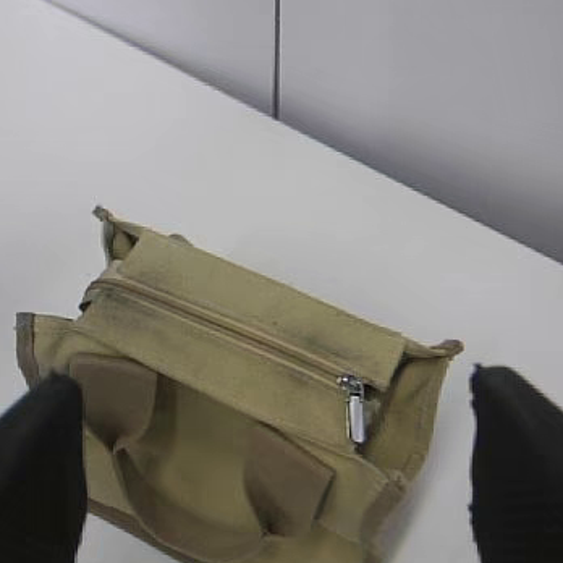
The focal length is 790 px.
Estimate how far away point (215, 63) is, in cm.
83.9
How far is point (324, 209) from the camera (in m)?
0.743
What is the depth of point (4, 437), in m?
0.098
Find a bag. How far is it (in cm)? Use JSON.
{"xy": [191, 335], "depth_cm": 45.5}
